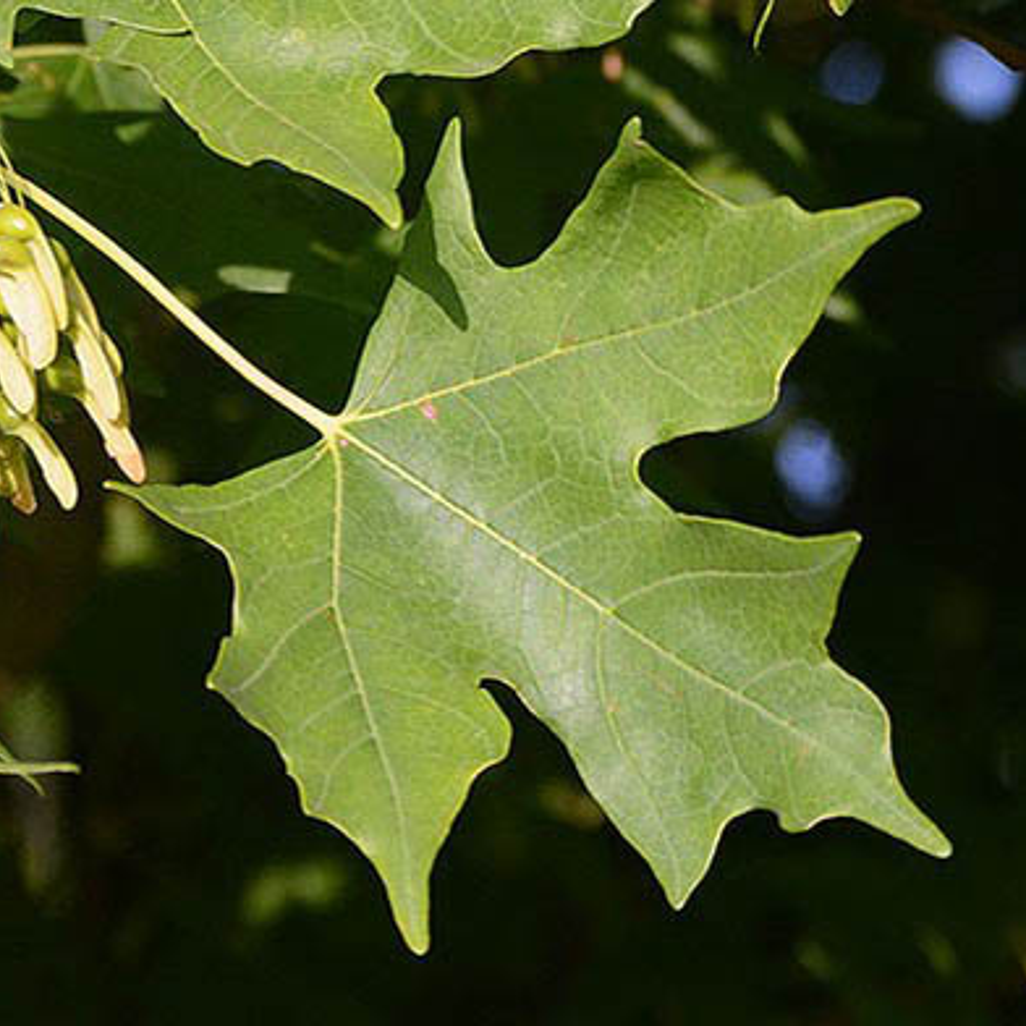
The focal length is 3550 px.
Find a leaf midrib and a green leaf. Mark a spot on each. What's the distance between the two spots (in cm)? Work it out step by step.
Leaf midrib: at (605, 608), depth ≈ 50.4 cm
Green leaf: at (558, 540), depth ≈ 51.0 cm
Difference across the image ≈ 1.1 cm
Depth difference = 51.0 - 50.4 = 0.6 cm
Distance = √(difference across the image² + depth difference²) = √(1.1² + 0.6²) = 1.3 cm
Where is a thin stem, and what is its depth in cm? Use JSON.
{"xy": [181, 312], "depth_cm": 51.0}
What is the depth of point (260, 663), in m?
0.499
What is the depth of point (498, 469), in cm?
51.5
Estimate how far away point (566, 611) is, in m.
0.507
